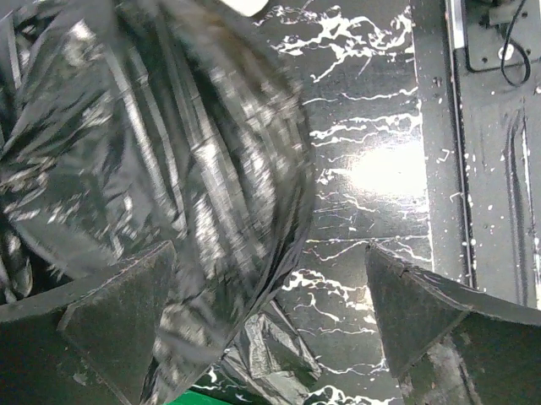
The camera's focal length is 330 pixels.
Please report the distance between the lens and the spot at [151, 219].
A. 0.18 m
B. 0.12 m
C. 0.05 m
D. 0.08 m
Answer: A
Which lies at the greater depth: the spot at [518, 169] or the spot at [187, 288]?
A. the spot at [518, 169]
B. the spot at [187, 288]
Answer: A
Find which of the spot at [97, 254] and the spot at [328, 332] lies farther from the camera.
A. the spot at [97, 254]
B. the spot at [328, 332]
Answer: B
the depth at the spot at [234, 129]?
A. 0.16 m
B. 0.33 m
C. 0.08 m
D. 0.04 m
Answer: A
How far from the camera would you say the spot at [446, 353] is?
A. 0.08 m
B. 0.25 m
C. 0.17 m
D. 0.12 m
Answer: A
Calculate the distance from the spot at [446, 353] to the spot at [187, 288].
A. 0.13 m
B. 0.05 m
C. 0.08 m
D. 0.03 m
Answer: A
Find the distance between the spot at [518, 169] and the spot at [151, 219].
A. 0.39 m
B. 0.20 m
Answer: A
